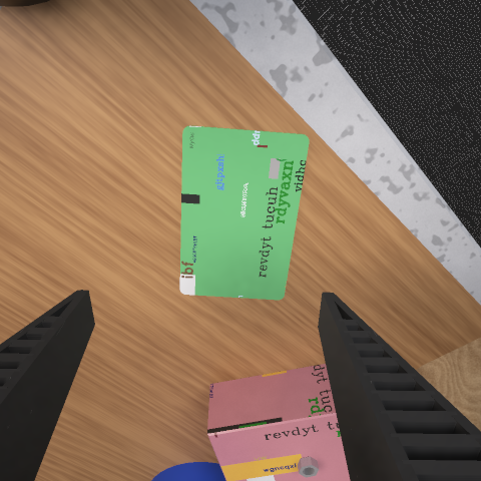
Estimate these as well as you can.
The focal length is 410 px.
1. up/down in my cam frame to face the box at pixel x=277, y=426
down
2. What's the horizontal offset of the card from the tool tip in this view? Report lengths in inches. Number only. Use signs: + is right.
0.4
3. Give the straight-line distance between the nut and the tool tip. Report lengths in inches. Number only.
5.3
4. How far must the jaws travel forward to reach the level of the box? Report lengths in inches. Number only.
1.2
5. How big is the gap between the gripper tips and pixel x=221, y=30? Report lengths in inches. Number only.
4.1
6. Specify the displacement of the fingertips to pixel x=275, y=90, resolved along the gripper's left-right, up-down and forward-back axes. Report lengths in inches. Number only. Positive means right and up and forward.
[1.0, 2.4, 2.6]
